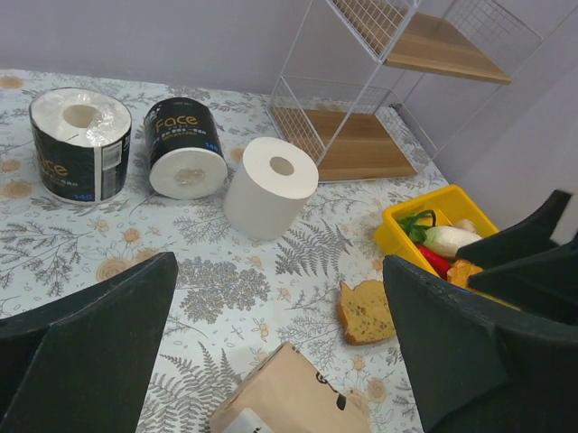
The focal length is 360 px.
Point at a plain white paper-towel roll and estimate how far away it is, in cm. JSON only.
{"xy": [275, 179], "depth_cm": 45.6}
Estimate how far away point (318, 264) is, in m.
0.533
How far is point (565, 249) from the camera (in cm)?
27.7
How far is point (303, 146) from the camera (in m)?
0.668
